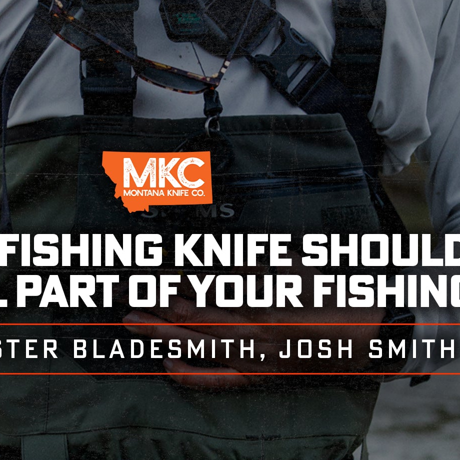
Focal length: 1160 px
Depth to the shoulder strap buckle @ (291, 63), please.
91.8 cm
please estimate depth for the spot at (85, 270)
94.9 cm
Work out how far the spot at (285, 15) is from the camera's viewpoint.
92.9 cm
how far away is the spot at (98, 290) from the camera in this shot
95.5 cm
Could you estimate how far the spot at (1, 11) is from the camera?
90.2 cm
